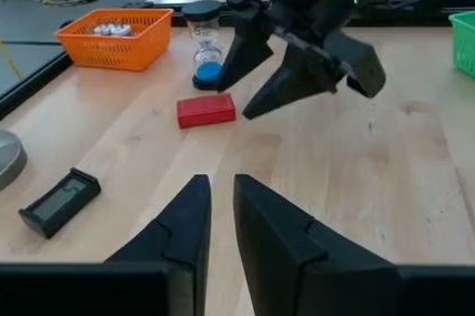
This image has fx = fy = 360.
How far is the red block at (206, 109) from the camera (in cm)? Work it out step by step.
Actual span ≈ 6.1 cm
Endpoints: (178, 114), (235, 105)
Span in the image = √((235 - 178)² + (114 - 105)²) = 58 px
Depth = focal length · actual span / span in the image = 360 · 6.1 / 58 = 37.9 cm
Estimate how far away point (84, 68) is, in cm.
55.2
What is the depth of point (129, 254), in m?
0.061
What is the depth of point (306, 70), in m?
0.299
